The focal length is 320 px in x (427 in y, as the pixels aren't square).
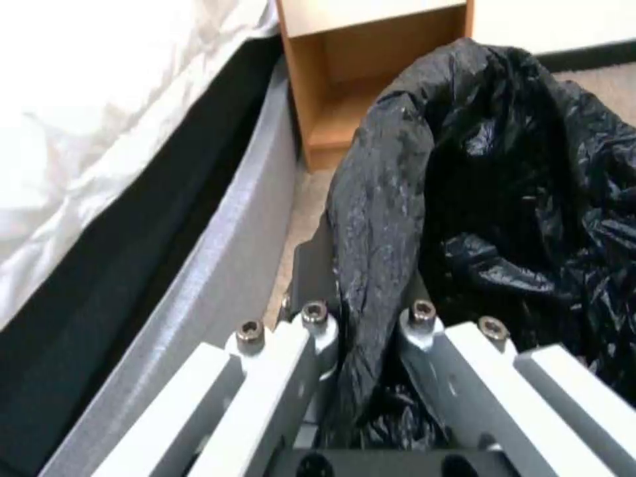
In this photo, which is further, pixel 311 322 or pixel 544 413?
pixel 311 322

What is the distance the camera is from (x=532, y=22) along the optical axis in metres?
0.88

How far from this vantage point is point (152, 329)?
42.7 centimetres

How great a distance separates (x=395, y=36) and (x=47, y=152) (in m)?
0.92

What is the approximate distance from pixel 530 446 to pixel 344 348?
5.0cm

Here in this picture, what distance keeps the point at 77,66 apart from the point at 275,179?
42.9 cm

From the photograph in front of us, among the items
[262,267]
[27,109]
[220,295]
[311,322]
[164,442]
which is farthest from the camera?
[262,267]

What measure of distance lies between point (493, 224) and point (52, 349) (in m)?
0.41

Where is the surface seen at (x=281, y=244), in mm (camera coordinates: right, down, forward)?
(-84, 10, 725)

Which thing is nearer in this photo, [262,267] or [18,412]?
[18,412]

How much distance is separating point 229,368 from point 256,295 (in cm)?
54.1

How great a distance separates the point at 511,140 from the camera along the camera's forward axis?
16.2 cm

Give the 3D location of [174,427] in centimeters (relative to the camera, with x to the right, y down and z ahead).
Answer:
(-2.9, 2.9, 6.5)

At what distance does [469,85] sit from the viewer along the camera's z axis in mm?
146

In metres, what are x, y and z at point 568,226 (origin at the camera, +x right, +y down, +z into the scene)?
(0.128, -0.004, 0.165)

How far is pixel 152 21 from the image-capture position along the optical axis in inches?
14.55

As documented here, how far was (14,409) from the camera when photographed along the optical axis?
0.30 meters

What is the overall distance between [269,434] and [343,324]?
39 millimetres

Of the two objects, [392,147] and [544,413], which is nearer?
[544,413]

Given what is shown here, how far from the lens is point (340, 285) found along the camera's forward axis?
10.4 cm

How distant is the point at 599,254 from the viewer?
15.7 centimetres

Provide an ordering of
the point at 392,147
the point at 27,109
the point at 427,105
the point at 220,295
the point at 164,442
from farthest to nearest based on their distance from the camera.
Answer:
the point at 220,295, the point at 27,109, the point at 427,105, the point at 392,147, the point at 164,442

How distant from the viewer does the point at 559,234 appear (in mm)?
167
